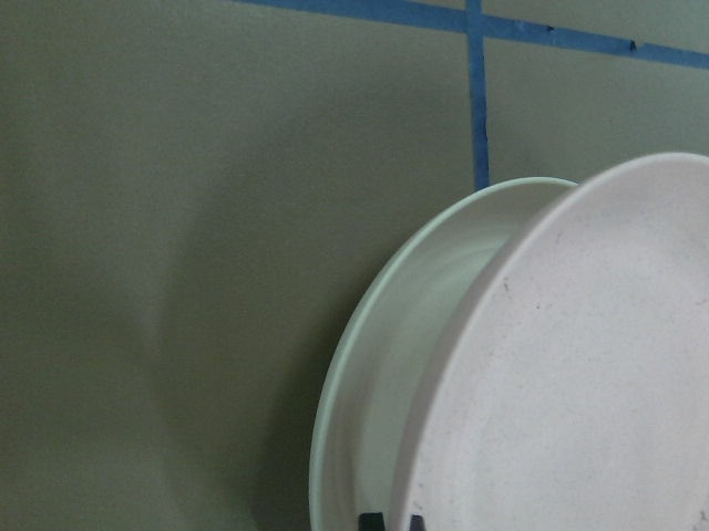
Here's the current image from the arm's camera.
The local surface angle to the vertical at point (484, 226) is 61°.
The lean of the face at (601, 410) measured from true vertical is 88°.
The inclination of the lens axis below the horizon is 59°.
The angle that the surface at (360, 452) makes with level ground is 18°.
